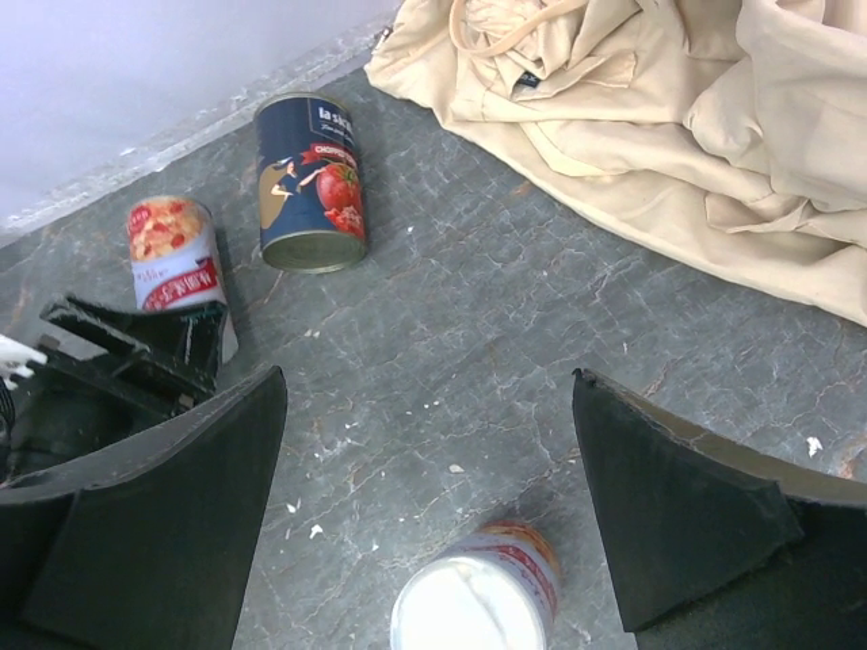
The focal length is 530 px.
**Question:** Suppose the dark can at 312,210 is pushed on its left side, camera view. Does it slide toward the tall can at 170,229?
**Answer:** No

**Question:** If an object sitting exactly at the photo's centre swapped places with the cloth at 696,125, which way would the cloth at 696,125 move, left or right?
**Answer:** Left

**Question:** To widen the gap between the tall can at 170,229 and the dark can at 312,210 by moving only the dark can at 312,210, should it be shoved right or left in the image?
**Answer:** Right

